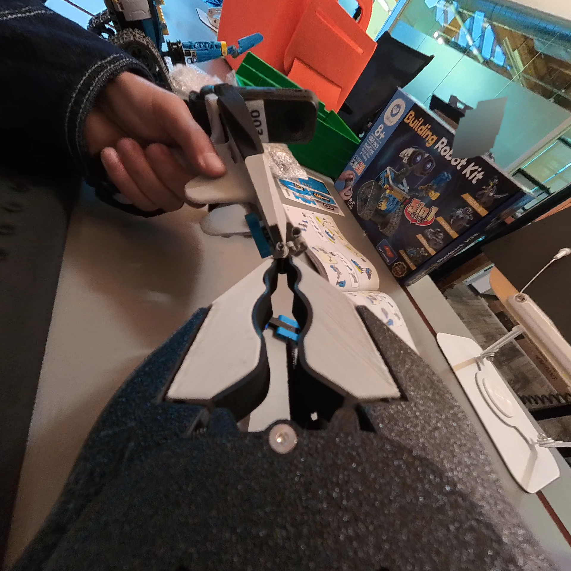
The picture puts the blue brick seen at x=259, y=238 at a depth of 16.4 centimetres.
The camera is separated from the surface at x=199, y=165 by 16.0 centimetres.
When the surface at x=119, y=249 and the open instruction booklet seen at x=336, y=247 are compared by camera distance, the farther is the open instruction booklet seen at x=336, y=247.
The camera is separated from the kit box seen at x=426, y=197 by 42.8 centimetres.
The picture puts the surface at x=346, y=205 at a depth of 59.0 centimetres.
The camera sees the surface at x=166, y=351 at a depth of 7.7 centimetres.
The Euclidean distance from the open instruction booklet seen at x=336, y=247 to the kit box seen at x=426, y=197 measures 18.8 centimetres.
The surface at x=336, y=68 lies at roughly 63.5 centimetres from the camera.
